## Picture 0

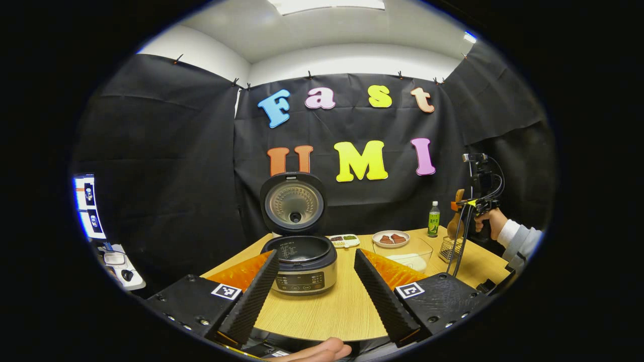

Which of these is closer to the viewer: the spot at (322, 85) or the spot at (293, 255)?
the spot at (293, 255)
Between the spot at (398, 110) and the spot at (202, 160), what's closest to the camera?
the spot at (202, 160)
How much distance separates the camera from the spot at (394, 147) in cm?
around 102.4 cm
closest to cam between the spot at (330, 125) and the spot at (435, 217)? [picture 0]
the spot at (435, 217)
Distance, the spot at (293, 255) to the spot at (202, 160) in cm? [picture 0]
around 83.2 cm
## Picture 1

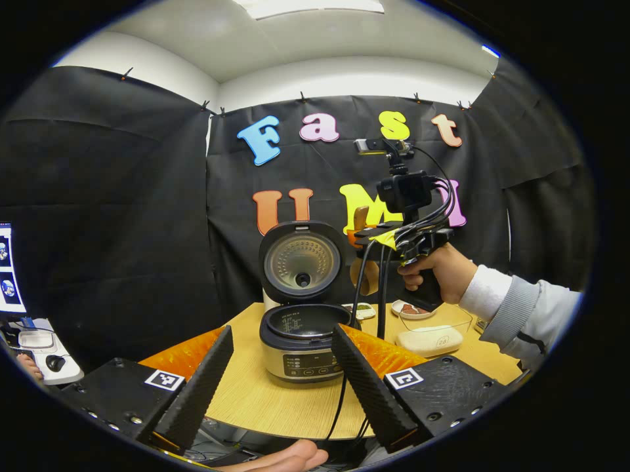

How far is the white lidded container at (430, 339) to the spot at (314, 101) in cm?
around 144.7 cm
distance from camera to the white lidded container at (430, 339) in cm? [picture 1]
around 44.8 cm
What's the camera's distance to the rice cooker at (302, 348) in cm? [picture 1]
around 33.1 cm
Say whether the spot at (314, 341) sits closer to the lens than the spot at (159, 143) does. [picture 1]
yes
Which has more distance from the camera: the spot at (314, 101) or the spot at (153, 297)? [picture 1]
the spot at (314, 101)
